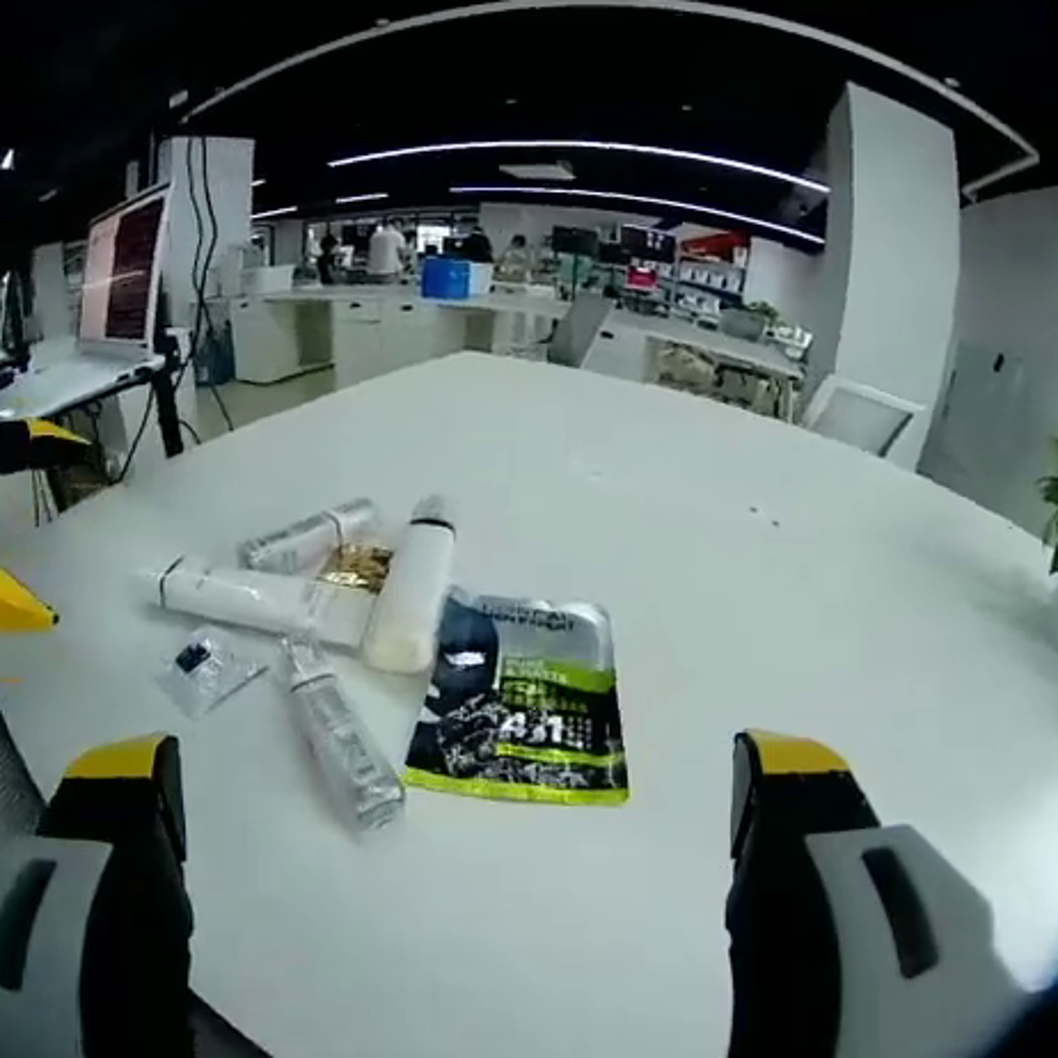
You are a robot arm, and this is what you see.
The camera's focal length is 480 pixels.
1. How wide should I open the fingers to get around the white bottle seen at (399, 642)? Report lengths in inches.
1.5 inches.
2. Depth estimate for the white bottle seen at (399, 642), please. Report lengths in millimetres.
270 millimetres.
